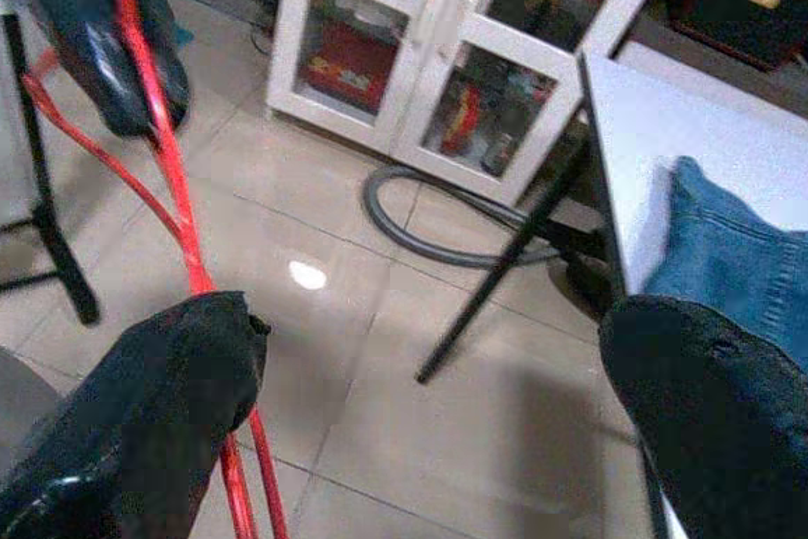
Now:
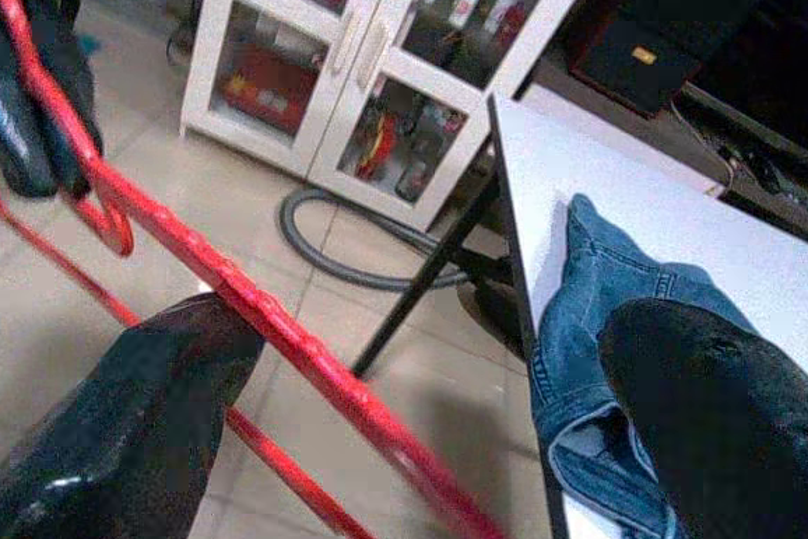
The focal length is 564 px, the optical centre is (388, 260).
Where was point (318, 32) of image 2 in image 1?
[397, 5]
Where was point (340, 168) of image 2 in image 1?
[424, 144]
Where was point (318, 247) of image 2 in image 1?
[402, 225]
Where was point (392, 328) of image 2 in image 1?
[476, 306]
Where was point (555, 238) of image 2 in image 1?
[656, 207]
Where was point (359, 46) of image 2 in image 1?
[441, 16]
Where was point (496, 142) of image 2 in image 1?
[589, 107]
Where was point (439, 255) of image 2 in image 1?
[527, 230]
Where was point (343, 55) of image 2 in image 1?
[424, 26]
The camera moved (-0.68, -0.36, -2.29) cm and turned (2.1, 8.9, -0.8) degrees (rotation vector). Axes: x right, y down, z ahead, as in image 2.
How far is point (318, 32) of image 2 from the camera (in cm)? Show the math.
In image 1: (397, 5)
Lens distortion: small
Corrected for the turn = (397, 5) rotated by (-2.1, -8.9, 0.8) degrees = (313, 27)
Parallax in x = 313 - 318 = -5 px, too small to triangulate
Depth by eye ≈ 124.0 cm
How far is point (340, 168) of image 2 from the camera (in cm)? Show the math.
In image 1: (424, 144)
Lens distortion: small
Corrected for the turn = (424, 144) rotated by (-2.1, -8.9, 0.8) degrees = (338, 165)
Parallax in y = 165 - 168 = -3 px, too small to triangulate
Depth by eye ≈ 145.5 cm
